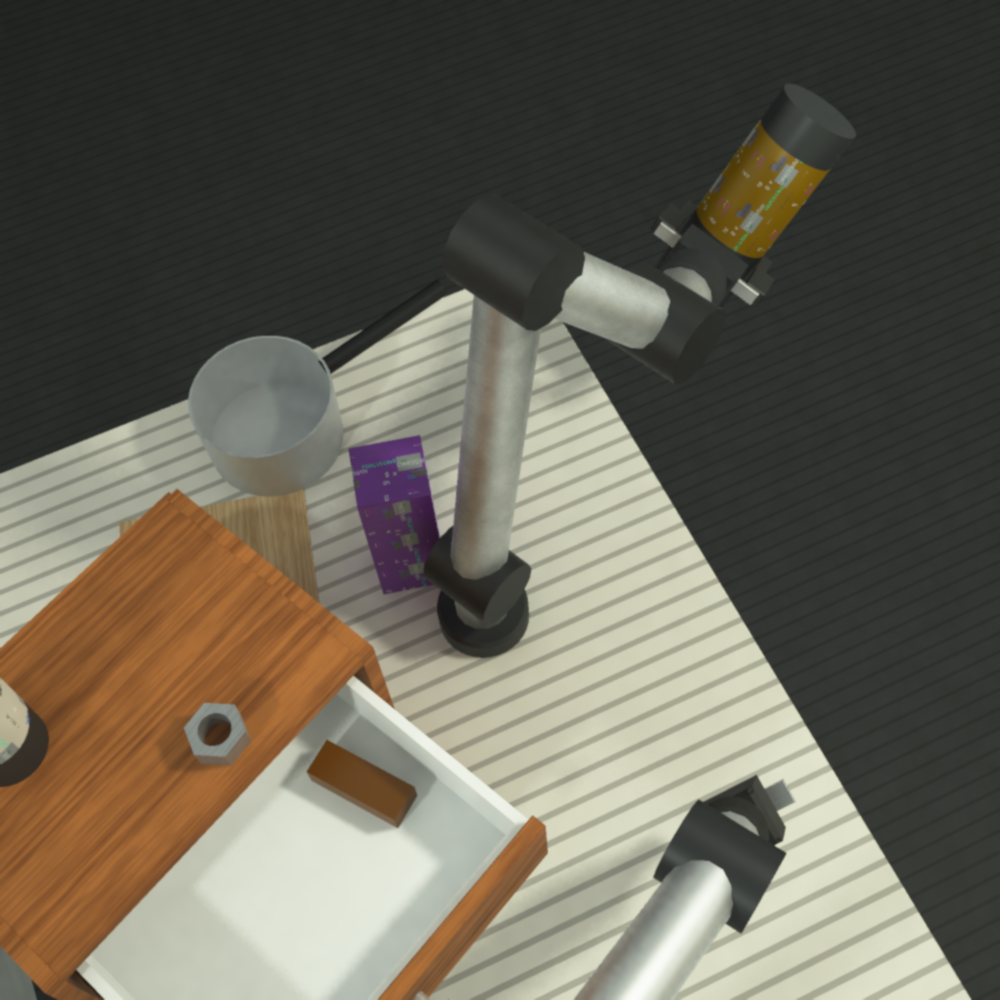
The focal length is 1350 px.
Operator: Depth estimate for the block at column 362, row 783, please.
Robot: approx. 1.02 meters
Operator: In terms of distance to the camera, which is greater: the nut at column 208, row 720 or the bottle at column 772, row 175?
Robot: the bottle
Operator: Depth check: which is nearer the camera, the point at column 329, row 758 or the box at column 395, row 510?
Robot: the point at column 329, row 758
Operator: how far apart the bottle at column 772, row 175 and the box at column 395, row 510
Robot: approx. 0.51 meters
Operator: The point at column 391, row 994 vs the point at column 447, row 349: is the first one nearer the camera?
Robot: yes
